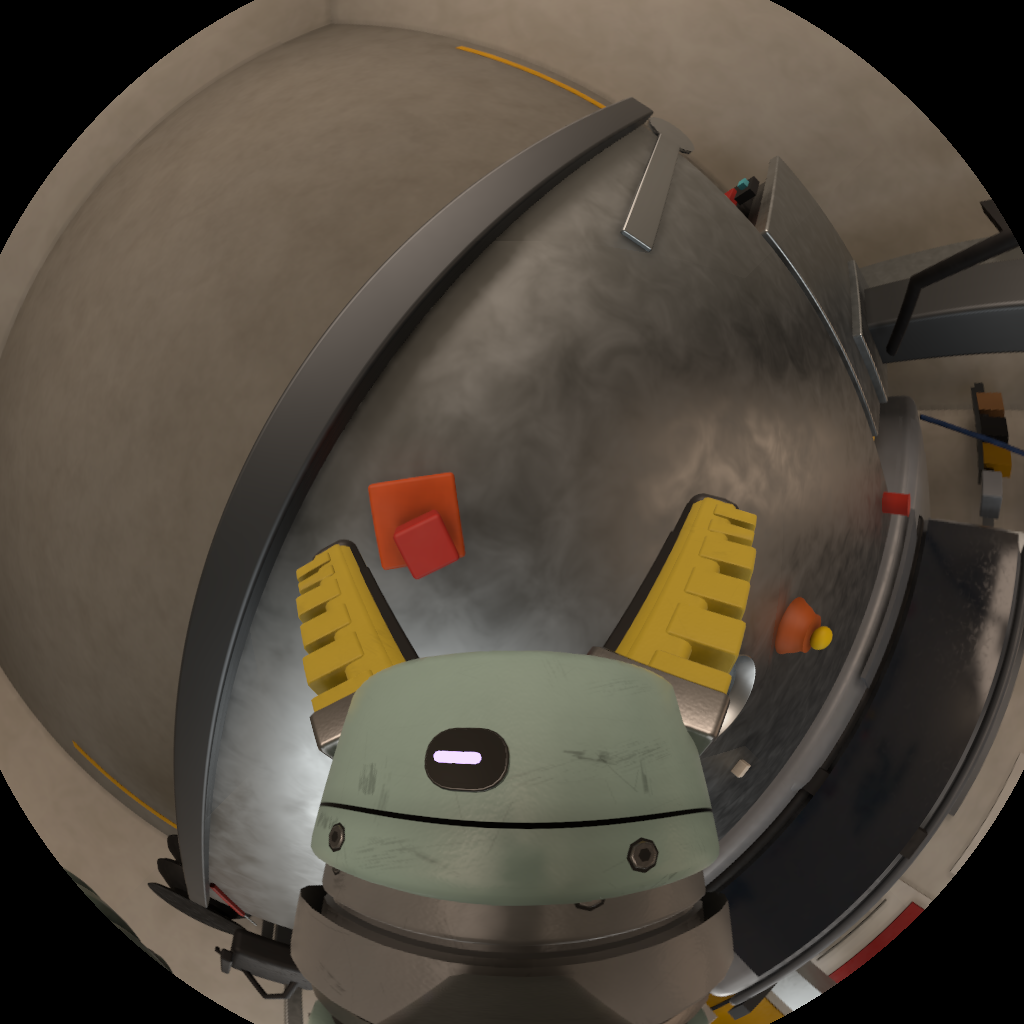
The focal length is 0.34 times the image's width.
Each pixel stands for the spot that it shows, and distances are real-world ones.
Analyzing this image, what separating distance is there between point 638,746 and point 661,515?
1.112 feet

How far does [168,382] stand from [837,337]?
7.439 feet

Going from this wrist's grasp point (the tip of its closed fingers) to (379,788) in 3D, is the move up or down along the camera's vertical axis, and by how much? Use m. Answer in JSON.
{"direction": "down", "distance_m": 0.018}

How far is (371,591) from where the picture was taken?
0.090 meters

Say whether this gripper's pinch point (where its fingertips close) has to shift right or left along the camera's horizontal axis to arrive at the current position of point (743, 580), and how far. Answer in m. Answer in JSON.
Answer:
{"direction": "right", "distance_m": 0.050}

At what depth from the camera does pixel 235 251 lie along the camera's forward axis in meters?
0.774

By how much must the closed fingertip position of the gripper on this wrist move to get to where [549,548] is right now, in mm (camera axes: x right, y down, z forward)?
(31, 18, 192)

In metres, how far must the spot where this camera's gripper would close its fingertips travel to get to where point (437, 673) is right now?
0.076

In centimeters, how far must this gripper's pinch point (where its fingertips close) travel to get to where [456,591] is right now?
18.8

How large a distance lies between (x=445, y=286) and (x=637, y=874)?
12.80 inches

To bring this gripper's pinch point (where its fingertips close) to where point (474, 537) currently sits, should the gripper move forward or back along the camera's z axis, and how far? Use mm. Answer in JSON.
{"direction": "forward", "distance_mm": 172}

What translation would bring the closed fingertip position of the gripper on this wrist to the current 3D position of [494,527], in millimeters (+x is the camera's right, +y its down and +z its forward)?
(-18, -2, 176)

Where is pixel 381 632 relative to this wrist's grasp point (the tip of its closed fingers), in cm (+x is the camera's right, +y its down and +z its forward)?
(-3.4, 1.4, -4.3)

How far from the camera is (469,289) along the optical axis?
10.41 inches

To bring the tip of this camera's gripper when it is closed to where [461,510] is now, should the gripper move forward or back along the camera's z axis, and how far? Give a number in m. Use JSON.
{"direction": "forward", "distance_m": 0.167}

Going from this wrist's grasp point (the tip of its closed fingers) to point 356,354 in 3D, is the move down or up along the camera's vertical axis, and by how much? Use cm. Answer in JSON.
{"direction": "up", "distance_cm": 12.7}

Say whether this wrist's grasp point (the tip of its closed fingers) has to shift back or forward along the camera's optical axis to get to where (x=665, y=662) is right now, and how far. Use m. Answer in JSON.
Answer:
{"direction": "back", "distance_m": 0.063}

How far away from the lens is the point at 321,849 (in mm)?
24

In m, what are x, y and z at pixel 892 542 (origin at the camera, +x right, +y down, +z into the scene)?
(1.414, 0.113, 0.714)

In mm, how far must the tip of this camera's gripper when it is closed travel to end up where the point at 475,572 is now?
183
